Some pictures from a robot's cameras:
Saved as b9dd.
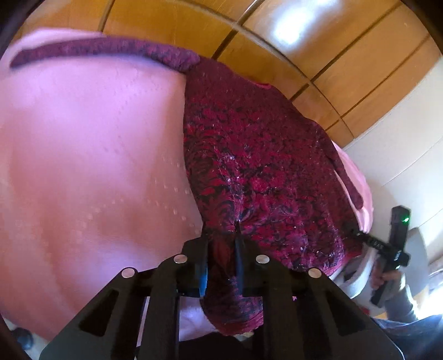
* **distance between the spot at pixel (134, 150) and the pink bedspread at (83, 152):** 5.7 centimeters
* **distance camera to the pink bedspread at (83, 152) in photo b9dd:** 12.5 centimeters
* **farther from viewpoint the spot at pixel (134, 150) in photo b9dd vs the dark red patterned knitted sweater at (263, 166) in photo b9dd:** The dark red patterned knitted sweater at (263, 166) in photo b9dd
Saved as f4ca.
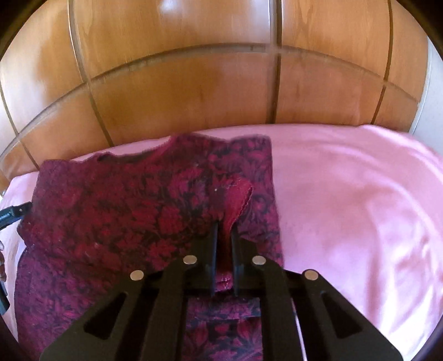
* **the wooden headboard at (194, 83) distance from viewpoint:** 26.9 centimeters
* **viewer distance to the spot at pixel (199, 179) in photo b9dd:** 14.9 centimeters
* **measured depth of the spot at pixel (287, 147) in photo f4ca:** 28.4 centimeters
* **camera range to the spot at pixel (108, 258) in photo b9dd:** 9.8 centimeters
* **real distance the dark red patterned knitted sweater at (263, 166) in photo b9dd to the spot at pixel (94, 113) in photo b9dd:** 22.4 centimeters
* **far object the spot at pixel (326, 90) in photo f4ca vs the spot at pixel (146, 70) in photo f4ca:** The spot at pixel (326, 90) in photo f4ca
